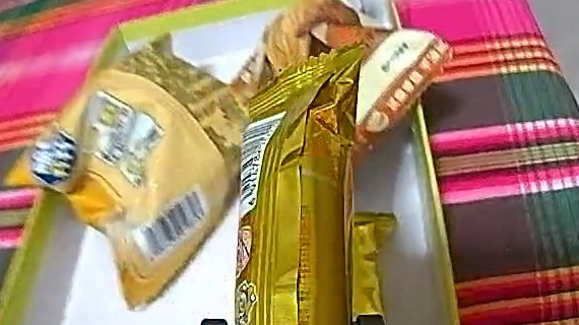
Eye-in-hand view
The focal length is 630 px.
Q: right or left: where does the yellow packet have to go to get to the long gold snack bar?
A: Right
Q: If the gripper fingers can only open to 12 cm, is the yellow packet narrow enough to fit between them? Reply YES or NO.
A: YES
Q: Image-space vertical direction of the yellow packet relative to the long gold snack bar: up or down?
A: Up
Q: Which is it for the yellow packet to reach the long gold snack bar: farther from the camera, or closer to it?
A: Closer
